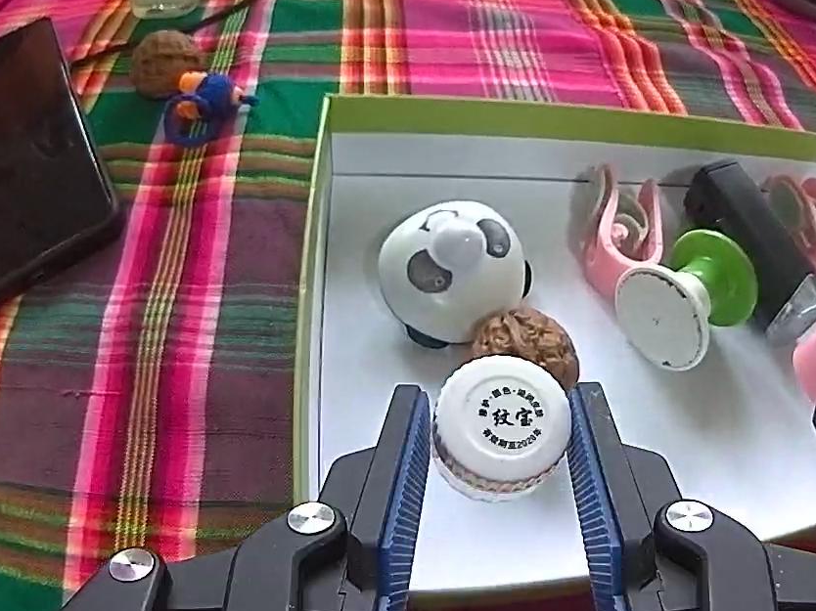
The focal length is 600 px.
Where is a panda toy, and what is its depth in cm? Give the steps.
Position in the image: (453, 270)
Endpoints: (391, 312), (512, 226)
Apparent size = sqrt((512 - 391)**2 + (312 - 226)**2) = 148 px
Physical size ~ 4.4 cm
Depth = focal length * physical size / apparent size = 600 * 4.4 / 148 = 17.8 cm
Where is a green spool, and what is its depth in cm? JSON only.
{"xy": [678, 299], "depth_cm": 15.8}
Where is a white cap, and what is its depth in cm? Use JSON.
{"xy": [502, 433], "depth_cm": 10.7}
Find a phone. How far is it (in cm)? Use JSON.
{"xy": [13, 162], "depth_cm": 17.3}
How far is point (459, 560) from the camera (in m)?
0.13
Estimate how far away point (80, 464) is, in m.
0.13
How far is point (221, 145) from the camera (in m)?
0.21
